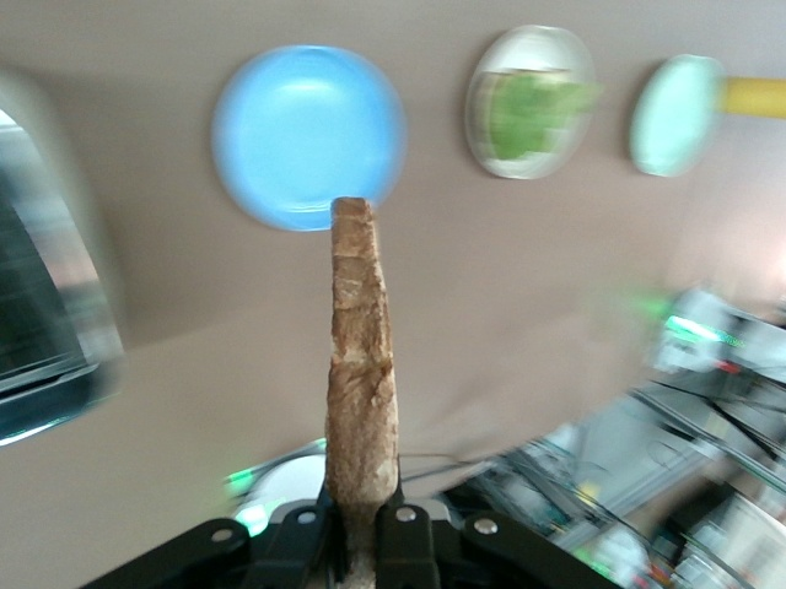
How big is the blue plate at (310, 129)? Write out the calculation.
True span ≈ 23.0 cm
Opposite edges: (213, 138), (404, 138)
Span in pixels = 404 - 213 = 191 px
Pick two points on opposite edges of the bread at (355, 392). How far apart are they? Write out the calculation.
True span ≈ 1.7 cm
Opposite edges: (328, 392), (394, 392)
Span in pixels = 394 - 328 = 66 px
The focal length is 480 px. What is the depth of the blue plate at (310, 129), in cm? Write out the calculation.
Distance from the camera = focal length * true span / span in pixels = 480 * 23.0 / 191 = 57.8 cm
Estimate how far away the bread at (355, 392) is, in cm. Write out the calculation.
Distance from the camera = focal length * true span / span in pixels = 480 * 1.7 / 66 = 12.4 cm
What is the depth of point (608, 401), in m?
1.19
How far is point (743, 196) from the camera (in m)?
1.10
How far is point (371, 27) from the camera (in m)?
0.53
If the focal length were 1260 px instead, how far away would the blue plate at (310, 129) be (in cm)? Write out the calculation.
Distance from the camera = focal length * true span / span in pixels = 1260 * 23.0 / 191 = 151.7 cm
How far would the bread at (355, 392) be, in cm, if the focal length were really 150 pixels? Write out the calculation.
Distance from the camera = focal length * true span / span in pixels = 150 * 1.7 / 66 = 3.9 cm
